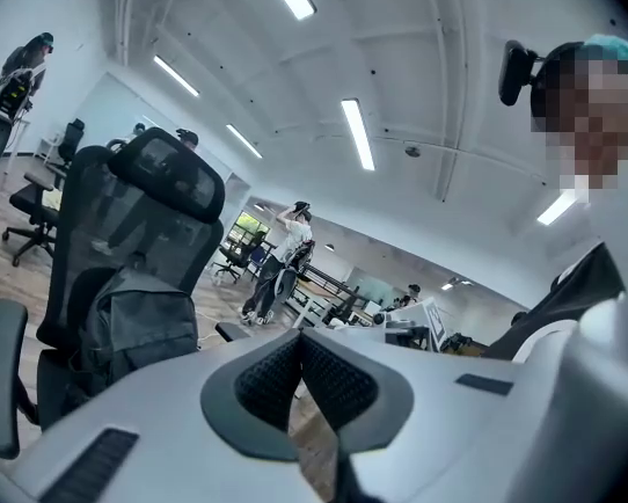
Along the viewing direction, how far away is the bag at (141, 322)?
roughly 0.26m

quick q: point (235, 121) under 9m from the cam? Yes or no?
yes

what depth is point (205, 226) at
roughly 0.56m

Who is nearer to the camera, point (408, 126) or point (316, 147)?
point (408, 126)

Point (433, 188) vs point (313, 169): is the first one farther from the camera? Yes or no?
no

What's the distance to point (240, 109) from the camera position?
roughly 3.45m

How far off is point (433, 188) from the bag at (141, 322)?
roughly 4.00m

